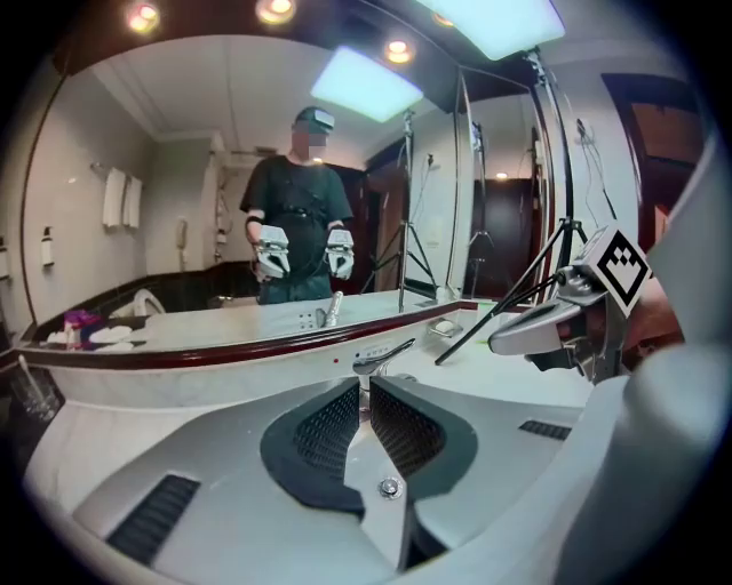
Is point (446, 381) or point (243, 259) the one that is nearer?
point (446, 381)

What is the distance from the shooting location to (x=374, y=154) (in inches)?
66.02

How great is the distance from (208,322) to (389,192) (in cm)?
194.9

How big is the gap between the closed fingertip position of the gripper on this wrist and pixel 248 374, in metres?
0.282

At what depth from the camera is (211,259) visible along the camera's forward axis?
1402mm

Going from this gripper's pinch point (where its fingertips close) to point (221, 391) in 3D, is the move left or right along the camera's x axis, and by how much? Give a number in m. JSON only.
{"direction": "left", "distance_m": 0.270}

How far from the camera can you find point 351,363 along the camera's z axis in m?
0.379

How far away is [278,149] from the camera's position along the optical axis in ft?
4.983

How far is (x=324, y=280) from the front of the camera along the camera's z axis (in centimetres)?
91.8

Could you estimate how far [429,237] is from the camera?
0.985 m

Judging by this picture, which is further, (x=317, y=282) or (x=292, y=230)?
(x=317, y=282)

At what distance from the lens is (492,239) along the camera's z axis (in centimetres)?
71.5

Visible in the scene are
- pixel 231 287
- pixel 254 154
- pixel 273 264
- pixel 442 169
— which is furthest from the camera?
pixel 231 287

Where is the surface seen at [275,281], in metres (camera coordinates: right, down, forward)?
(-0.425, -0.038, 0.776)

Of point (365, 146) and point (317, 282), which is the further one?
point (365, 146)

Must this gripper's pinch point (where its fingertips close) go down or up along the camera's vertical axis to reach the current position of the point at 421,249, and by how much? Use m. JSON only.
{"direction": "up", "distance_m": 0.255}

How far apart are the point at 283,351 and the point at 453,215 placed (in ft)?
3.355

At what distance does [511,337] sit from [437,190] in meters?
1.060

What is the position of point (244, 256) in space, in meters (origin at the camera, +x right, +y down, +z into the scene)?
(-1.433, -0.399, 1.814)

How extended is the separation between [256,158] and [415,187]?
71.00 inches

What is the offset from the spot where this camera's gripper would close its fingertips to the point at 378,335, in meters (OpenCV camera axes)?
(0.027, 0.056, 0.289)

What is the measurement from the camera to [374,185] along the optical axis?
181.6 centimetres

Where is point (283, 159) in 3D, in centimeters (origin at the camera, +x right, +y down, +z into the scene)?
(-39.0, -63.5, 67.4)

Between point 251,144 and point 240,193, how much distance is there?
57.2cm

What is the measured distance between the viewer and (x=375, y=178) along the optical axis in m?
1.780

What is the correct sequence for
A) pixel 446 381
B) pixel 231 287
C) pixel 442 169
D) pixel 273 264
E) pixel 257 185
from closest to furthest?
pixel 446 381 → pixel 273 264 → pixel 257 185 → pixel 442 169 → pixel 231 287

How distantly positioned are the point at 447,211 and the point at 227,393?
117.4 cm
